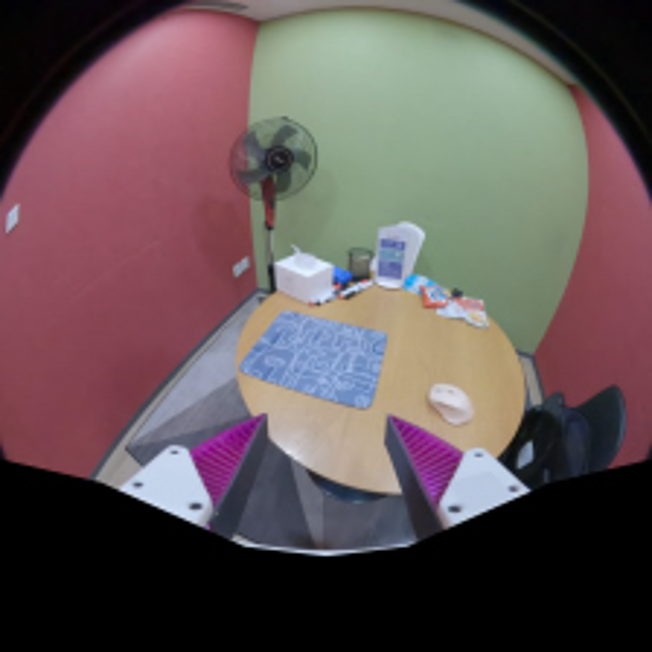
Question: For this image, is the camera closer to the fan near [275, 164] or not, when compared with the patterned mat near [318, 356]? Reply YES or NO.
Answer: NO

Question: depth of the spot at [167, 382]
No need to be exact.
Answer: about 130 centimeters

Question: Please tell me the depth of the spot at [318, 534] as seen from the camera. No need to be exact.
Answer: about 77 centimeters

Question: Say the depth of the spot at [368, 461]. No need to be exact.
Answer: about 39 centimeters

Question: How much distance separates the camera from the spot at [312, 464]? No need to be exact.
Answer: about 39 centimeters

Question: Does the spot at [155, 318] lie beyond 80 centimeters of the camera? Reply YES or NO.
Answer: YES

